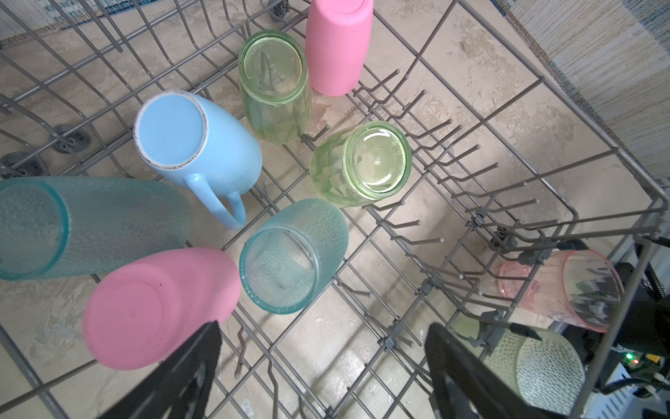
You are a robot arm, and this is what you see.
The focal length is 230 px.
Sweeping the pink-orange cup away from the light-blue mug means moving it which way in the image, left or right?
right
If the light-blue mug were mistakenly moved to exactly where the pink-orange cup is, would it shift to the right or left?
right
